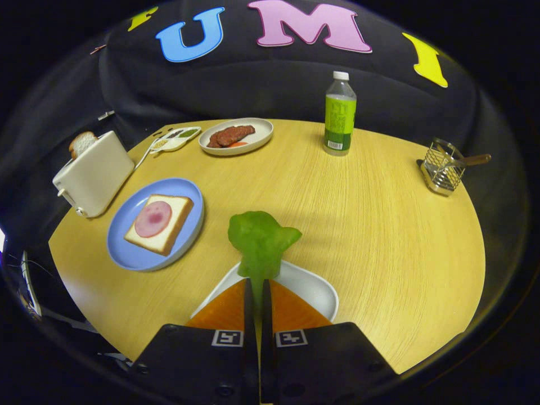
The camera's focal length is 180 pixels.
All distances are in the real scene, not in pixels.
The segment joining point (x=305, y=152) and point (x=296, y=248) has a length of 256 mm.
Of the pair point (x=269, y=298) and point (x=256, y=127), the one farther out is point (x=256, y=127).
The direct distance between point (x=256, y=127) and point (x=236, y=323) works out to 524 mm.
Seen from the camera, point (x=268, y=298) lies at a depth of 108 mm.
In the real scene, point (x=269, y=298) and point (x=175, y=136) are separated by 629 mm, point to point.
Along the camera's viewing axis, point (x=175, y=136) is 533 mm out.
